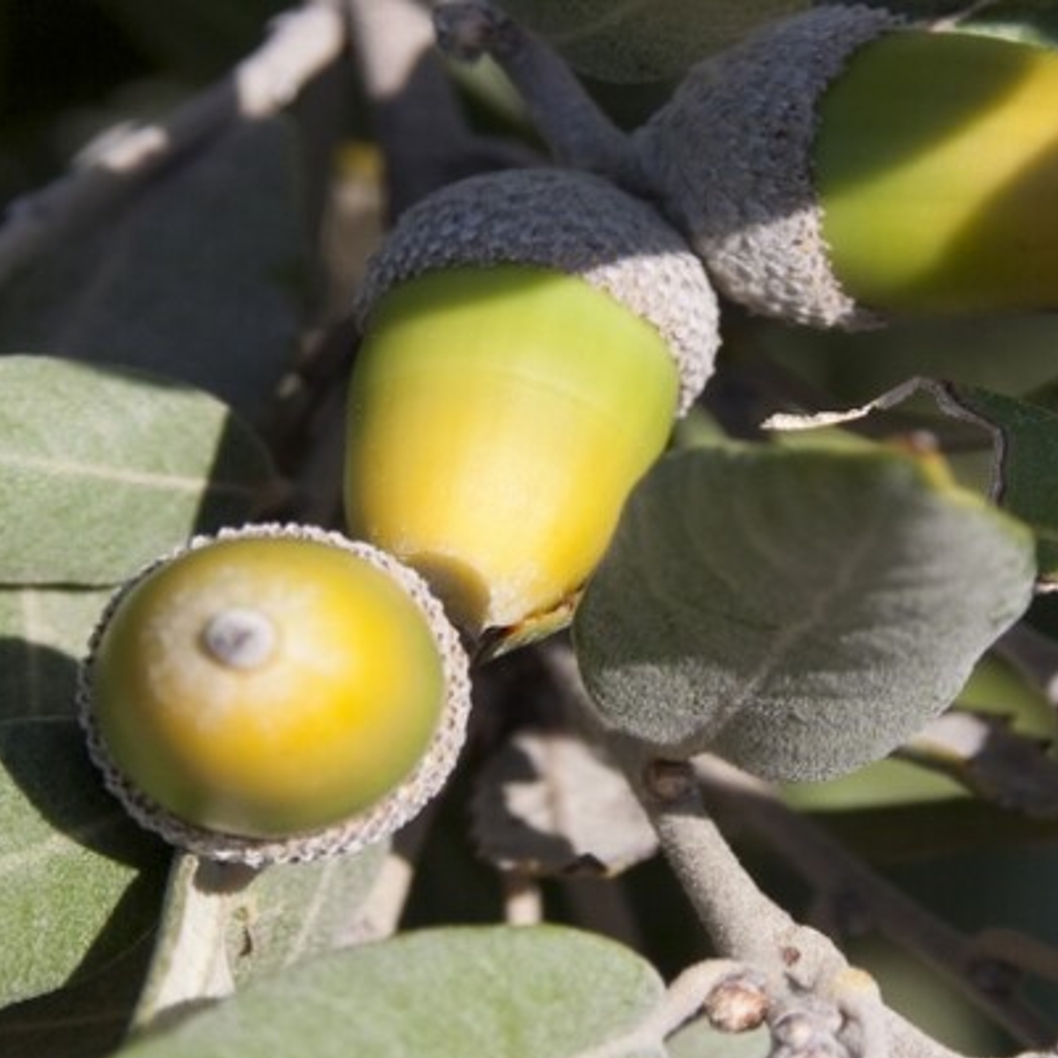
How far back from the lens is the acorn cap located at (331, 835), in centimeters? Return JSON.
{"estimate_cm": 15.5}
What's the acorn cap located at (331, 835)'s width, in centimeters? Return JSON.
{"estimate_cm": 1.6}
